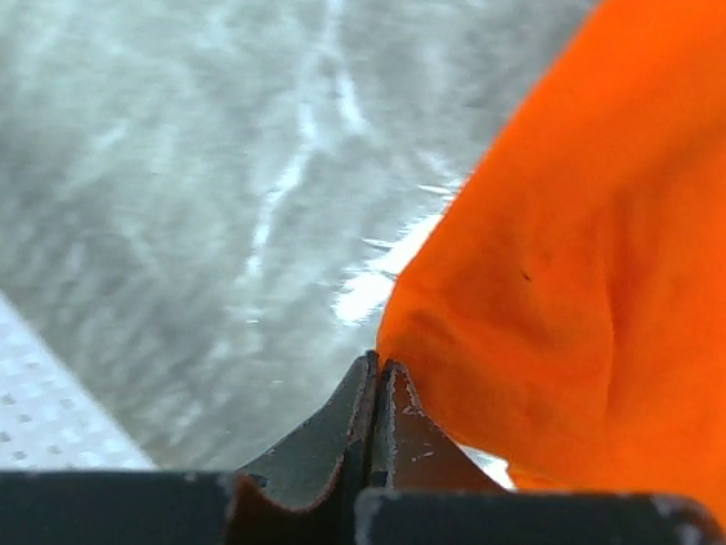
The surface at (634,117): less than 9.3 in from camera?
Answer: Yep
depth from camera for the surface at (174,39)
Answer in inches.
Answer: It's roughly 8.4 in from the lens.
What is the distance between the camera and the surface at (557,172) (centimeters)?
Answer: It's 15.0 cm away.
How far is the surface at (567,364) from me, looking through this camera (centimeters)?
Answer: It's roughly 16.0 cm from the lens.
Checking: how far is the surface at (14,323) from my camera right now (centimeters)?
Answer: Somewhere near 23.5 cm.
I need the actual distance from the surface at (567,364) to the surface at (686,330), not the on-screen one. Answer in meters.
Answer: Approximately 0.033 m.
